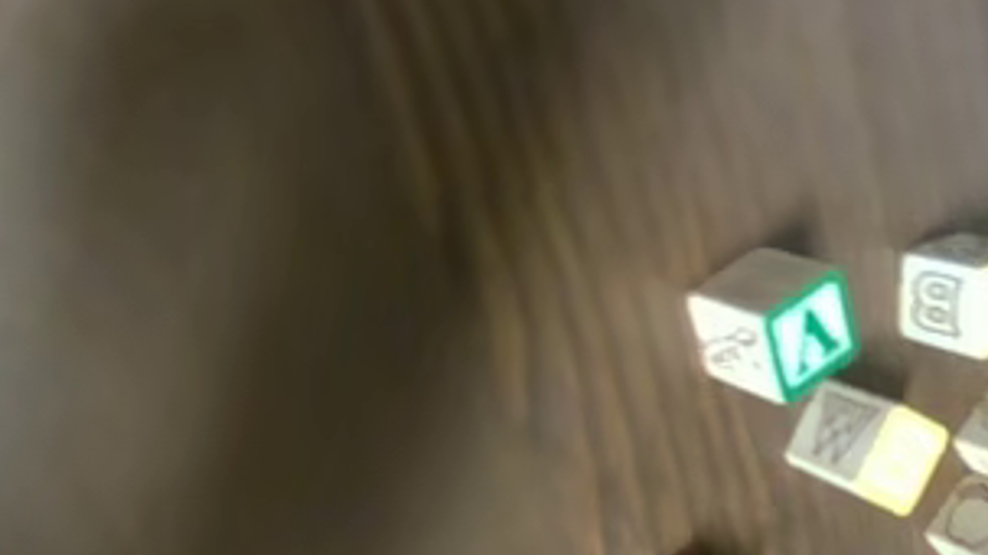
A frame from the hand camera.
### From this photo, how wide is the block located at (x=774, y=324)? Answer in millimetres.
45 millimetres, roughly.

